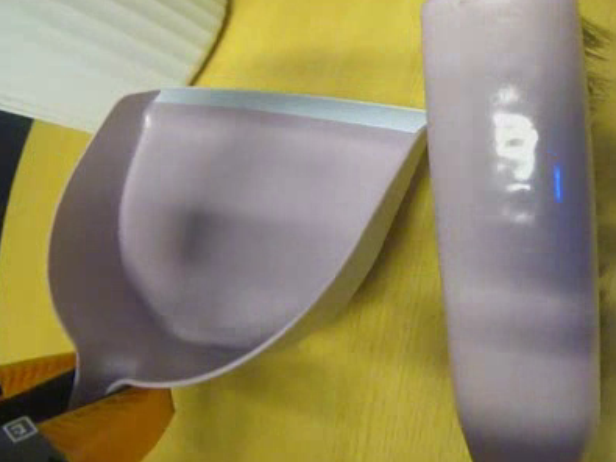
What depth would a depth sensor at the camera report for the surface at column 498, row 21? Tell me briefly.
Approximately 8.9 cm.
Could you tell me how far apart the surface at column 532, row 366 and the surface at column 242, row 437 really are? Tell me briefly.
Around 22.8 cm.
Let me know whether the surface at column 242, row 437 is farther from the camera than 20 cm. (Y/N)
Y
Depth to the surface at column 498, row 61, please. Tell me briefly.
Maybe 8.9 cm.
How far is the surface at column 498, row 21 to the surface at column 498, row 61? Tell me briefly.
Close to 1.0 cm.
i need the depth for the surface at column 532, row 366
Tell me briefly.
Somewhere near 9.2 cm.
